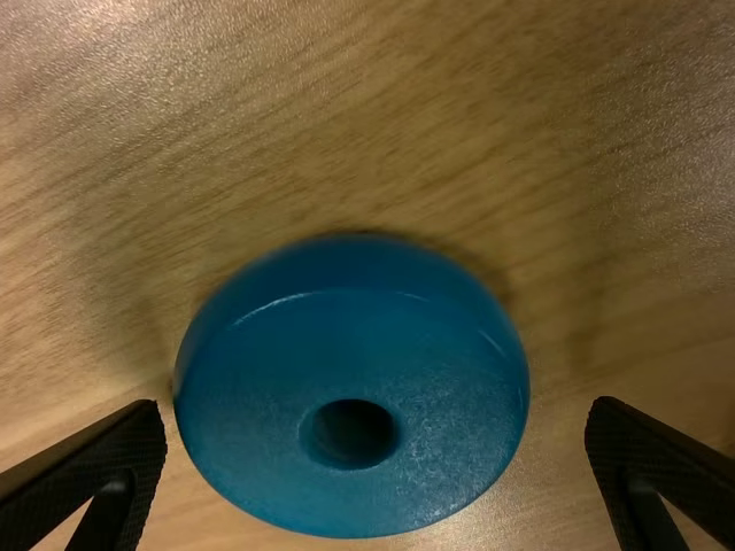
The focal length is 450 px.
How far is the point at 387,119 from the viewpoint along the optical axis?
0.244 ft

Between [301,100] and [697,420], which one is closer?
[301,100]

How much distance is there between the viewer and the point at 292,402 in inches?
3.06

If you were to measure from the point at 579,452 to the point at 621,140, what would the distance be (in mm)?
79

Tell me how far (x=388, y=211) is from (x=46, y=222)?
2.45 inches

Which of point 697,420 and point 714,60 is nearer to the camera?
point 714,60

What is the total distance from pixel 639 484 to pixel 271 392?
0.060m

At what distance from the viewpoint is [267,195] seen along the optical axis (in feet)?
0.262

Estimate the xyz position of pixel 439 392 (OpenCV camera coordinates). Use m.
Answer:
(0.012, 0.021, 0.078)

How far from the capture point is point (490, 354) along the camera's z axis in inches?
2.97

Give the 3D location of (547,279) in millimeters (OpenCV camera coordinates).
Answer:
(35, 1, 90)

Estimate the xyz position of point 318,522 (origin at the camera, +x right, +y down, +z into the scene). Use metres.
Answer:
(-0.011, 0.052, 0.093)

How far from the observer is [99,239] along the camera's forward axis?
0.083m

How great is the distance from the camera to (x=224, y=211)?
81 mm

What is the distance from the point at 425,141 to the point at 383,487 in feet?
0.217

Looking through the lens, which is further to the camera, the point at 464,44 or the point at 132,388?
the point at 132,388

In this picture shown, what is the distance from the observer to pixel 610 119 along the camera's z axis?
0.075m

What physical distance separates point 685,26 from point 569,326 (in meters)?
0.057

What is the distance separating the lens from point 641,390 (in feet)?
0.343

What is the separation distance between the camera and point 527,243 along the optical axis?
0.086 metres

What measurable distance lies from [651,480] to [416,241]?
0.053m
